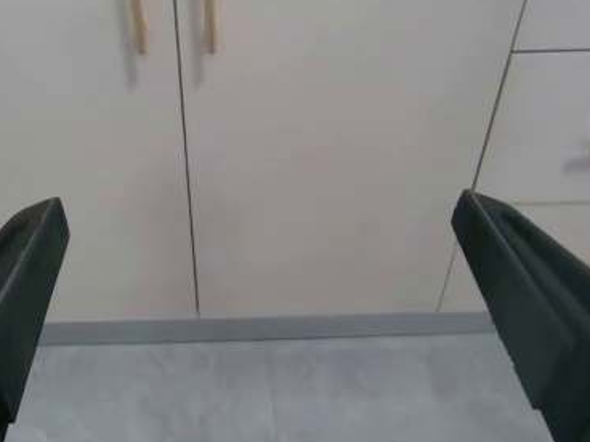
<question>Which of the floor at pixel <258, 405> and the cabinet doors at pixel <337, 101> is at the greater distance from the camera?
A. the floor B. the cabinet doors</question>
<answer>A. the floor</answer>
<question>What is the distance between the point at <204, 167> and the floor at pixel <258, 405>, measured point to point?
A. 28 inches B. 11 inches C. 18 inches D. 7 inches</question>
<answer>C. 18 inches</answer>
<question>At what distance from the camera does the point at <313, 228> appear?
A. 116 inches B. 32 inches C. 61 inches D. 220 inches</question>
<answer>B. 32 inches</answer>
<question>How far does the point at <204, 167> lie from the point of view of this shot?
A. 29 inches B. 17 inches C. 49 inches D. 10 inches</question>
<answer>A. 29 inches</answer>
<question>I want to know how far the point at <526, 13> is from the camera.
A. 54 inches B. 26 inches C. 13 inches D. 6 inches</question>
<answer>B. 26 inches</answer>
